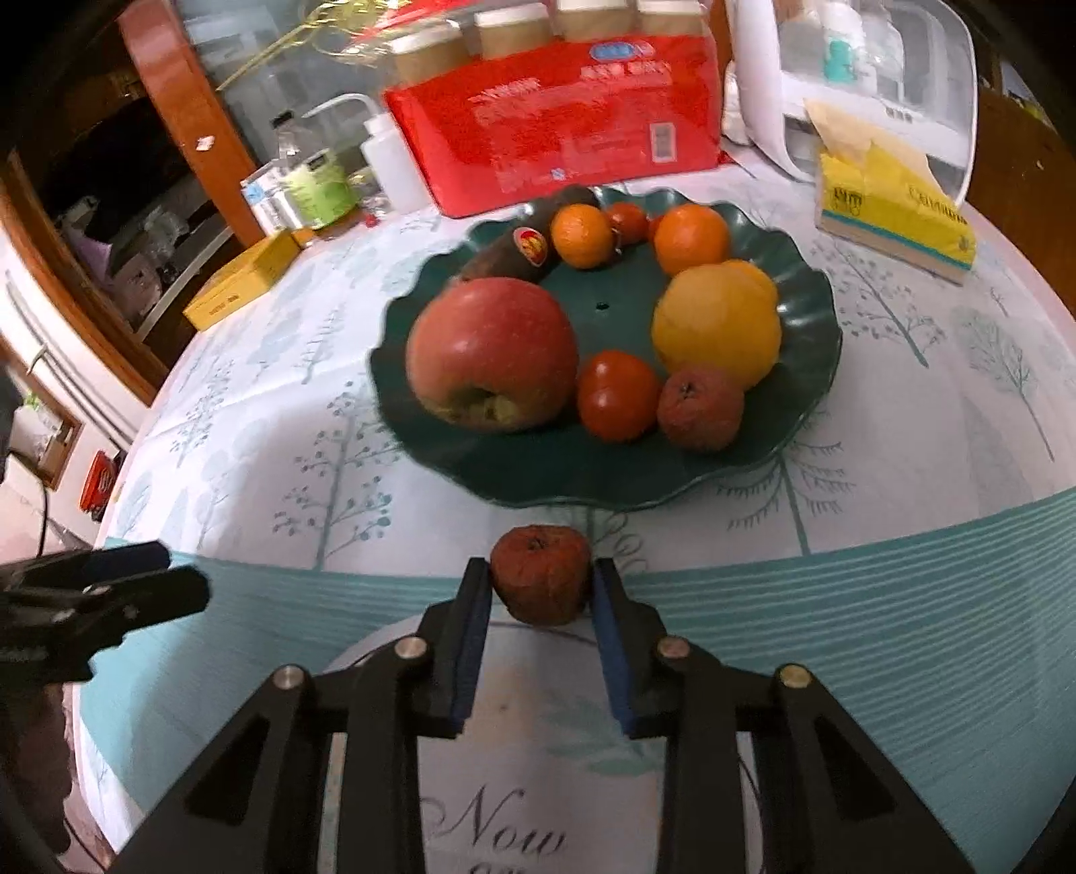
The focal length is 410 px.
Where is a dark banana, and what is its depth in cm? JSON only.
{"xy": [518, 248], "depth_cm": 21.3}
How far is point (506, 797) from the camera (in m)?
0.105
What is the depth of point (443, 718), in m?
0.062
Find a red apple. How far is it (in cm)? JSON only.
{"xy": [494, 353], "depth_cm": 13.1}
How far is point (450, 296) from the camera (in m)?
0.139
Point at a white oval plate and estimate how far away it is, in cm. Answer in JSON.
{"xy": [538, 772], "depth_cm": 10.8}
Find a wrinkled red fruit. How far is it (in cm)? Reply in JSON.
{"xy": [699, 409], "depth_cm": 12.5}
